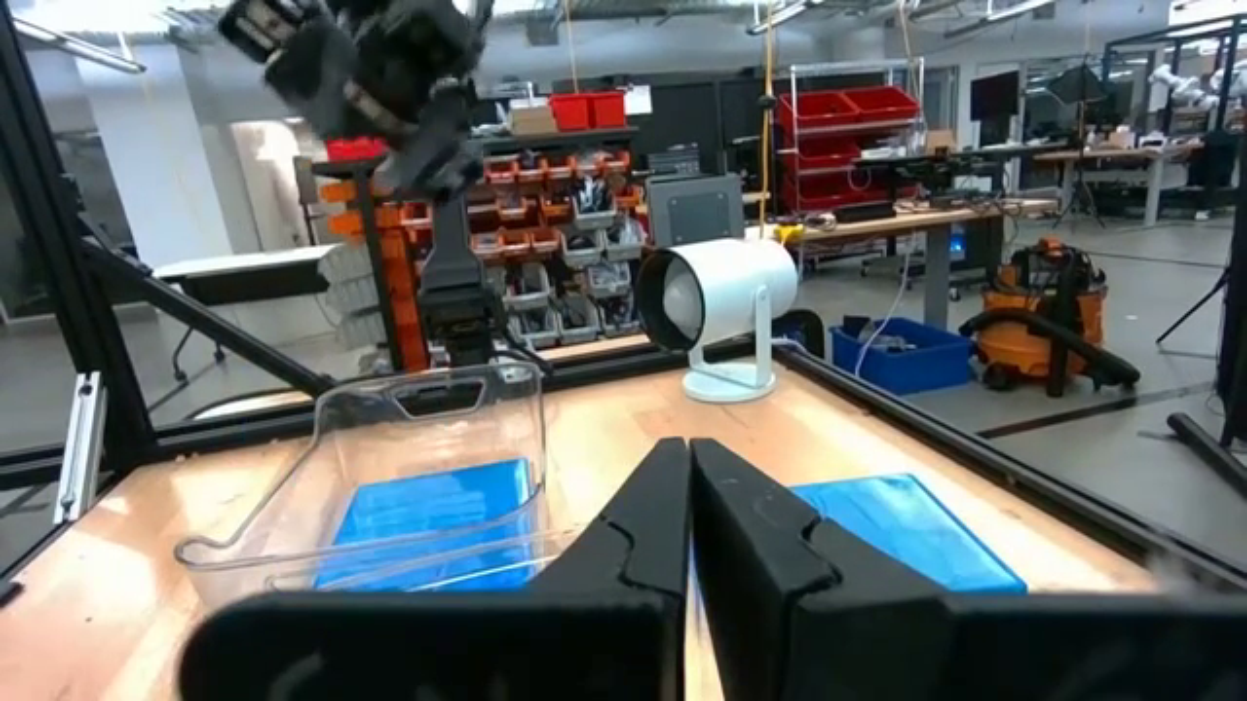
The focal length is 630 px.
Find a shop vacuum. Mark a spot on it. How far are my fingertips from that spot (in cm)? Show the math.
Where the fingertips would meet: pixel (689, 459), depth ≈ 10.9 cm
Shop vacuum: pixel (1037, 328), depth ≈ 240.6 cm
Forward = object depth - fingertip depth = 240.6 - 10.9 = 229.7 cm
Right of the fingertips ≈ 156.1 cm
Down from the fingertips ≈ -10.8 cm
Distance = √(forward² + right² + down²) = √(229.7² + 156.1² + (-10.8)²) = 277.9 cm
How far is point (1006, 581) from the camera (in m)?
0.353
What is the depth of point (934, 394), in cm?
260.7
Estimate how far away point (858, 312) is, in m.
3.327
